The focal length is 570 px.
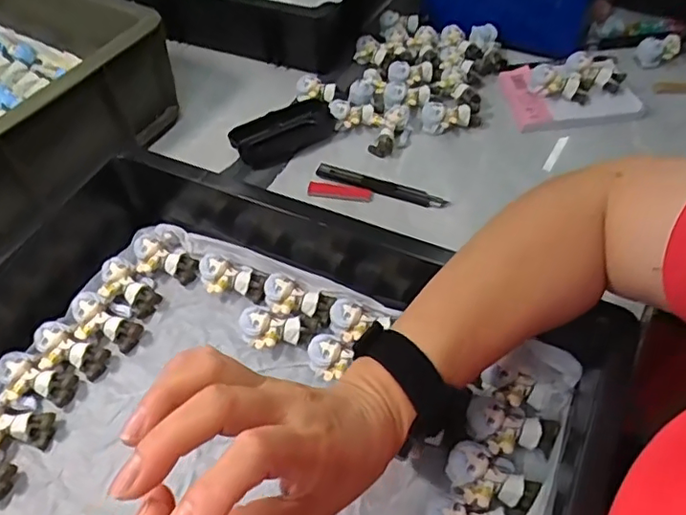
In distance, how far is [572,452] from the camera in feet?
1.28

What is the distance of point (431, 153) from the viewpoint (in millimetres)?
582

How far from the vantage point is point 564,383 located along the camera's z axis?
408 millimetres

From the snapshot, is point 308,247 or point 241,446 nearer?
point 241,446

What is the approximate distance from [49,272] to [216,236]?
0.502ft

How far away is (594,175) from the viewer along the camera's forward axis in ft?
1.11

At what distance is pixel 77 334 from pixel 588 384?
1.301 feet

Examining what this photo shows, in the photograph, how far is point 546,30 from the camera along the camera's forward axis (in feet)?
1.91

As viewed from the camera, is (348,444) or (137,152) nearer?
(348,444)

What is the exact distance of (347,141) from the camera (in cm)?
60.4

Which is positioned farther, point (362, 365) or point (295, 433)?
point (362, 365)

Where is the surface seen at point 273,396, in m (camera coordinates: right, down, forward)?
(-0.030, 0.060, 0.246)

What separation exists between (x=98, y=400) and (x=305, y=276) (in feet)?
0.63

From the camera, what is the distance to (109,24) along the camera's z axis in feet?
2.00

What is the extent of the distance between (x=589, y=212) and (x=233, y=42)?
521 millimetres

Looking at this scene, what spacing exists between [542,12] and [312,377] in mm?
423

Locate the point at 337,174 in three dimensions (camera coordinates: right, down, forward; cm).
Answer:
(-0.6, -8.5, 58.1)

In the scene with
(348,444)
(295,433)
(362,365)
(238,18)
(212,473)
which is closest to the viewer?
(212,473)

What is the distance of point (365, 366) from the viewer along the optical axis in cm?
32.0

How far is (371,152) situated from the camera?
0.59 m

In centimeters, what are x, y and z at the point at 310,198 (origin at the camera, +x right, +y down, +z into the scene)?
(-3.3, -5.9, 57.0)

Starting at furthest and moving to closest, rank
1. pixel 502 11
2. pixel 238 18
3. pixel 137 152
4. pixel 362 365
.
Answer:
pixel 238 18
pixel 502 11
pixel 137 152
pixel 362 365

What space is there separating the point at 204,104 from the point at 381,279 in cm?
32.6
